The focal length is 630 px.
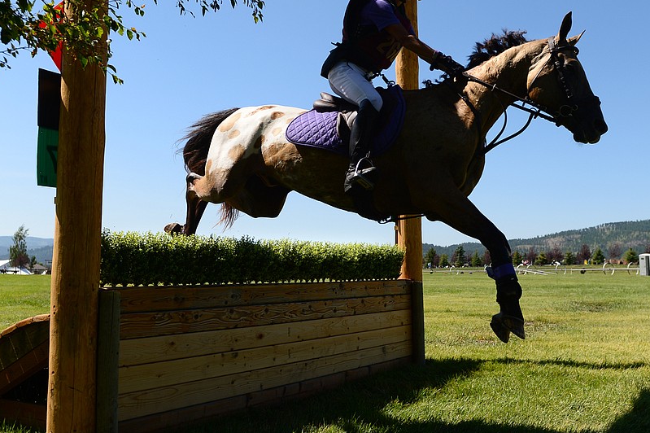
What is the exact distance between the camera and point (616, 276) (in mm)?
42833

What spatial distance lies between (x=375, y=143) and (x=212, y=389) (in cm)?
216

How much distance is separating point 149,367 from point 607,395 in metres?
3.81

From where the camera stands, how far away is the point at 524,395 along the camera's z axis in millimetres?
5444

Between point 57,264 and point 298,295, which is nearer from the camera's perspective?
point 57,264

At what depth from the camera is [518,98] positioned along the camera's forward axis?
4.32 m

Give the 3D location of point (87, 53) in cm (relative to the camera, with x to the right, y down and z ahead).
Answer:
(-125, -86, 333)

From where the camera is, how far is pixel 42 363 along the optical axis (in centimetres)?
434

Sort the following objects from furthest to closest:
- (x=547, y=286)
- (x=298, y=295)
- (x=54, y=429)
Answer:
(x=547, y=286) → (x=298, y=295) → (x=54, y=429)

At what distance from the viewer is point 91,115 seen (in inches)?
153

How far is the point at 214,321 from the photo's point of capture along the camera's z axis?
4.67m

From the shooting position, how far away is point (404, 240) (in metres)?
7.43

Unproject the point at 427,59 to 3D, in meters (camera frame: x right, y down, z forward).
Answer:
(0.71, -1.08, 4.24)

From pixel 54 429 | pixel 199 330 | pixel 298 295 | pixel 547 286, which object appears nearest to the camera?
pixel 54 429

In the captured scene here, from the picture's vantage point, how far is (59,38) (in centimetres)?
320

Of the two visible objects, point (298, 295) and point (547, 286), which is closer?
point (298, 295)

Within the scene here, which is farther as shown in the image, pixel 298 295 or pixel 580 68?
pixel 298 295

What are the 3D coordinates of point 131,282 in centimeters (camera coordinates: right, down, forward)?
(-132, 45, 436)

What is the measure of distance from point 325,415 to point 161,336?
146cm

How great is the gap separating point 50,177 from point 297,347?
2.49 meters

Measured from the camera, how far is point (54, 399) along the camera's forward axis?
3794 millimetres

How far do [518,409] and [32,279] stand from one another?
112ft

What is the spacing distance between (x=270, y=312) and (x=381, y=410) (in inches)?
46.6
